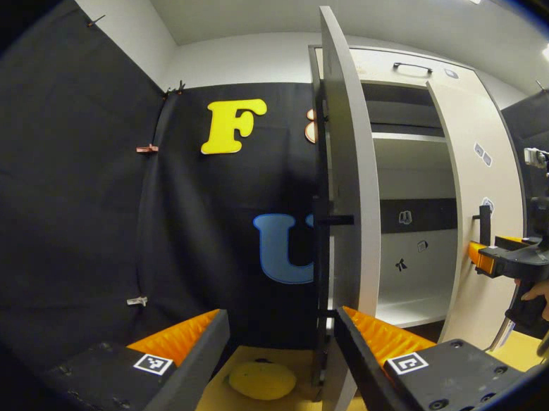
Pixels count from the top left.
1. Is the spot at pixel (297, 147) or is the spot at pixel (454, 271) the farther one from the camera? Use a full sentence.
Comparing the spot at pixel (454, 271) and the spot at pixel (297, 147), the more distant object is the spot at pixel (297, 147).
2. Let me check the distance from the spot at pixel (454, 271) to the spot at pixel (305, 275). (Unit: millimeters) Use a full sentence.
The spot at pixel (454, 271) and the spot at pixel (305, 275) are 561 mm apart.
3. what is distance between the spot at pixel (182, 253) and the spot at pixel (289, 141)
(Unit: millimeters) Use a full sentence.
A straight line from the spot at pixel (182, 253) to the spot at pixel (289, 141) would be 663 mm long.
4. From where the camera stands, is the spot at pixel (305, 275) or the spot at pixel (208, 102) closer? Use a full sentence.
Between the spot at pixel (305, 275) and the spot at pixel (208, 102), the one more in the foreground is the spot at pixel (305, 275).
5. how much farther is the spot at pixel (182, 253) compared to the spot at pixel (94, 157)
(Unit: millimeters) Use a full sentence.
The spot at pixel (182, 253) sits deeper in the scene than the spot at pixel (94, 157), by 262 mm.
